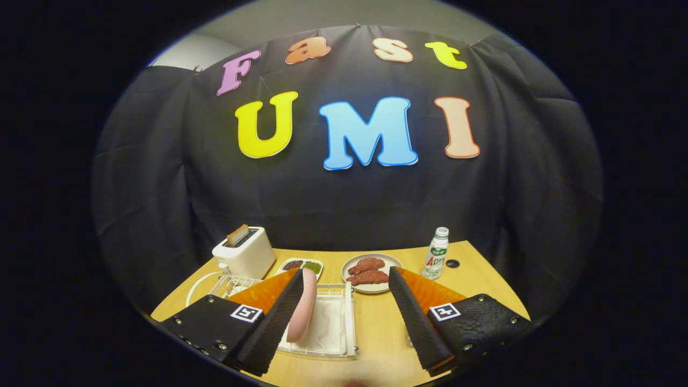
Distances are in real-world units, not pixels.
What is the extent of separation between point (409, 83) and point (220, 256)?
97.6cm

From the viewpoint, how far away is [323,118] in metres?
0.606

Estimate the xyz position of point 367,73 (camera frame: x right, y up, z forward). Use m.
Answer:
(0.077, 0.589, 0.533)

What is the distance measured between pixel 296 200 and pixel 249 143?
1.192ft

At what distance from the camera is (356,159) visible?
0.638m

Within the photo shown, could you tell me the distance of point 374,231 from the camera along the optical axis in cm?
70.8

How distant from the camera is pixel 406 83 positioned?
527 mm

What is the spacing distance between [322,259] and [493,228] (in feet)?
2.711

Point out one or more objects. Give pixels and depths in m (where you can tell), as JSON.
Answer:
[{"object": "white wire dish rack", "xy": [333, 322]}, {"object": "light wooden counter", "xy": [376, 328], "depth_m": 0.315}]

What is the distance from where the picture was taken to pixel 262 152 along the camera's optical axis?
2.134ft

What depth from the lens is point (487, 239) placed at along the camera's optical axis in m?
0.668

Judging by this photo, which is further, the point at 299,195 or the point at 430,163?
the point at 299,195

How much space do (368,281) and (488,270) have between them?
444mm

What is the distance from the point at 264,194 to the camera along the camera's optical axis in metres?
0.699

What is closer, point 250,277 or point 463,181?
point 250,277

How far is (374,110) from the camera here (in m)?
0.577

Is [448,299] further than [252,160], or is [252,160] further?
[252,160]

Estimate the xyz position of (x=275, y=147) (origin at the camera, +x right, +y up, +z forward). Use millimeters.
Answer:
(-298, 247, 643)
